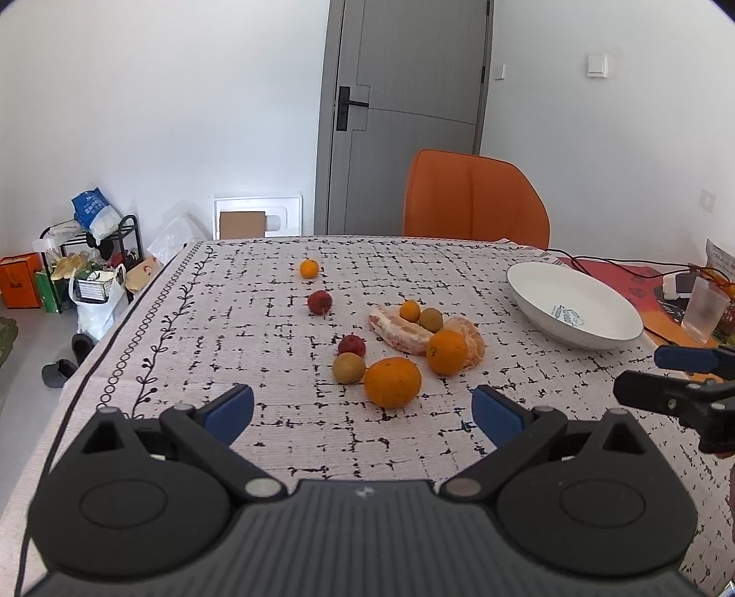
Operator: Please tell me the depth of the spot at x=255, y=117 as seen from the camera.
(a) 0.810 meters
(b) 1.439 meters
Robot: b
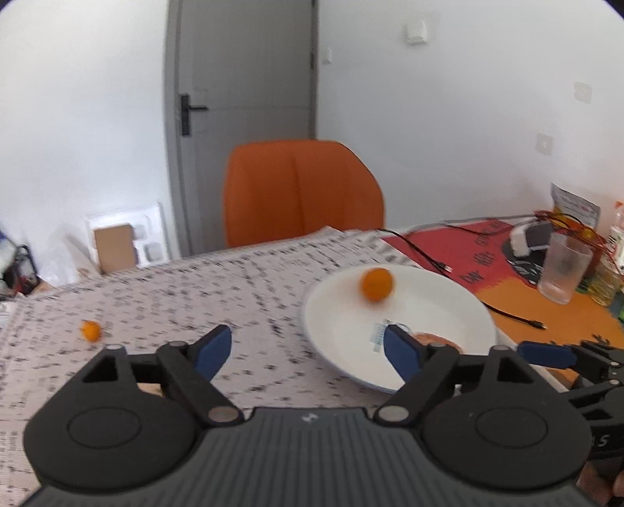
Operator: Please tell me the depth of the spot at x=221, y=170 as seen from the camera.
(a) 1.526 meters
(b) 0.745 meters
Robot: a
